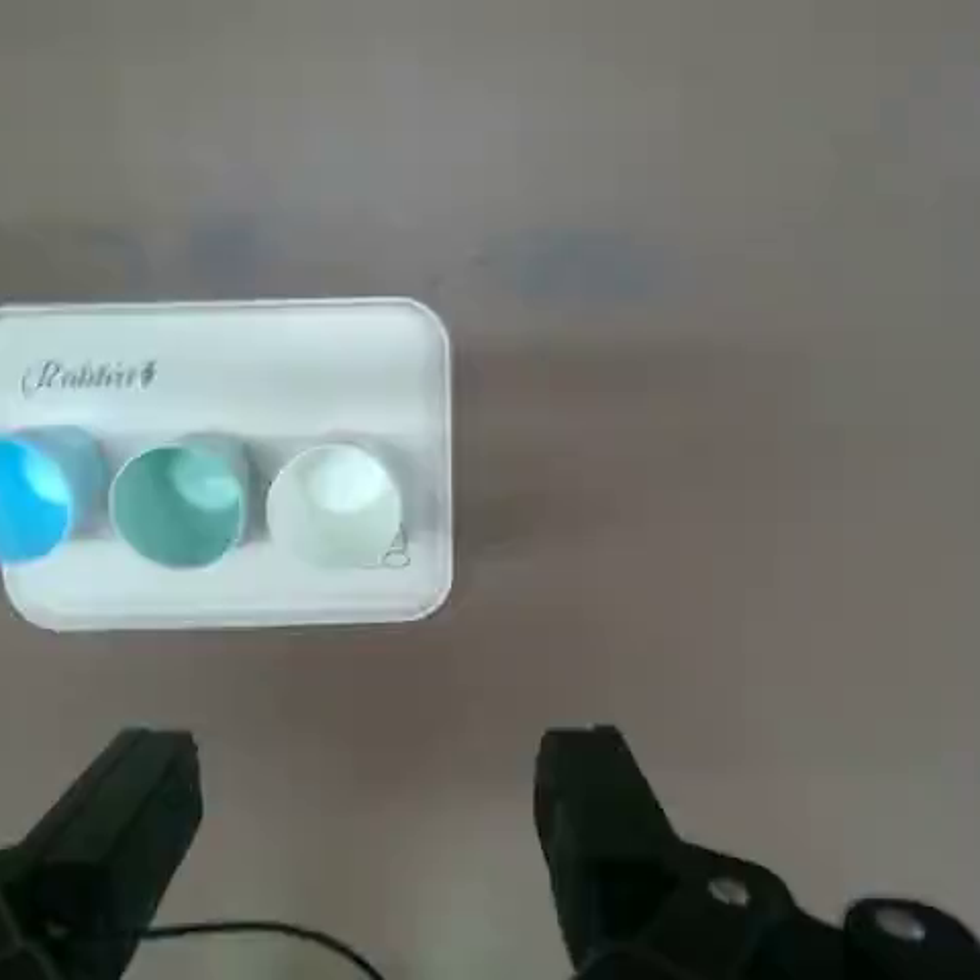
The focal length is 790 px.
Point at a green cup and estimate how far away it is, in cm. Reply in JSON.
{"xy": [180, 495], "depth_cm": 49.9}
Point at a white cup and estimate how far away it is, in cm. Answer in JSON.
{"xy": [333, 505], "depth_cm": 53.7}
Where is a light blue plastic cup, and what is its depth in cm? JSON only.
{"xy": [21, 491], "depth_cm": 47.1}
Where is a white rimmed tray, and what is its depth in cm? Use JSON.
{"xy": [284, 376], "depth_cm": 51.3}
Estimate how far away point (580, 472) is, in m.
0.537
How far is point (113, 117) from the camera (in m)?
0.469
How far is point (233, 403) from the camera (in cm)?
51.8
